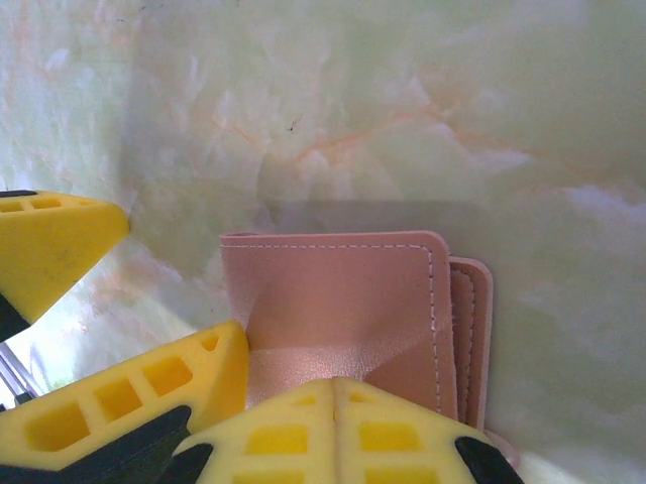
Check: the point at (473,338) nearer than 2 in to camera? Answer: No
Check: the point at (261,79) nearer than 7 in to camera? Answer: Yes
Check: the point at (29,67) nearer than 20 in to camera? Answer: Yes
Check: the point at (434,65) nearer than 8.1 in to camera? Answer: Yes
